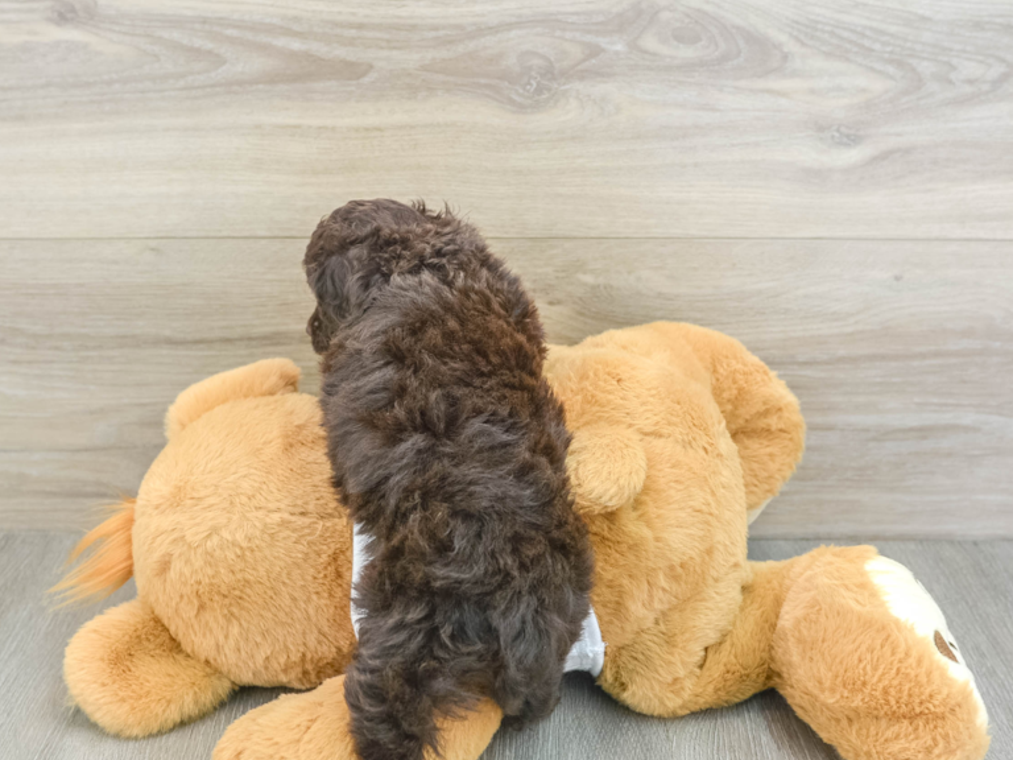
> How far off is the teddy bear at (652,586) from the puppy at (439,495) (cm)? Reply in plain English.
roughly 15.4 cm
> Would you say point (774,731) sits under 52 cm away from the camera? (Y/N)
N.
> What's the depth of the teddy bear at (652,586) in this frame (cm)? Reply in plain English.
64.2 cm or so.
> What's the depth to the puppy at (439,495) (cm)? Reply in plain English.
I'd estimate 56.2 cm.
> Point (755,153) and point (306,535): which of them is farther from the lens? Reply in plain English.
Point (755,153) is further away.
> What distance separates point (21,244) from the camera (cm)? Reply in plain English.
It's about 80.9 cm away.
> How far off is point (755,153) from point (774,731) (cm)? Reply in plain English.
approx 37.5 cm
